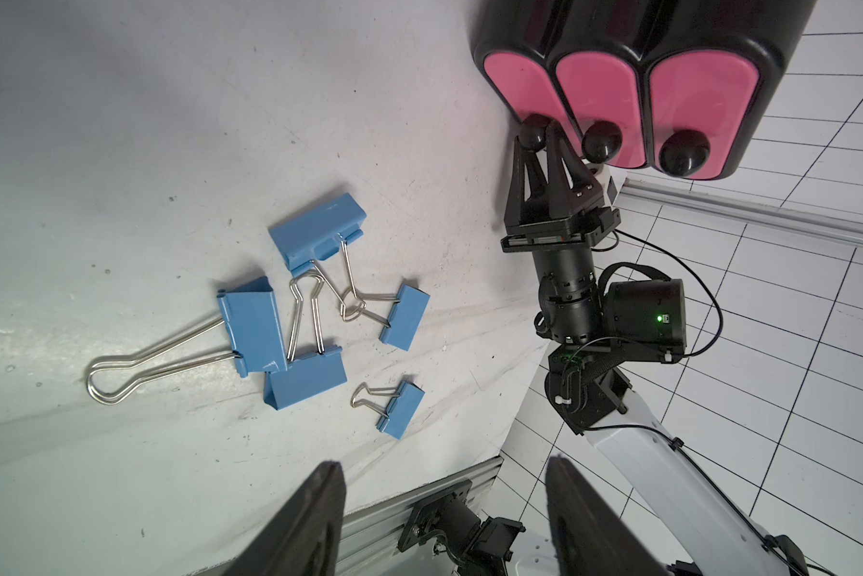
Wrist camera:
Operator: Find: distance between gripper tips and the small blue clip at (405, 316). (in cm) Just the number.
Robot: 19.3
Operator: In the gripper frame, where vertically is the boxy blue clip at (306, 240) compared with the gripper's line of pointing? (in cm) Just the number. Use signs: + is down.
Robot: -2.7
Operator: From the jaws, how far left or right is the boxy blue clip at (306, 240)? (in cm) Just the number. Positive means right.
Robot: -7.2
Operator: After a 27 cm push forward along its pointing axis, is the end effector still shy of the boxy blue clip at (306, 240)? (yes/no)
Robot: no
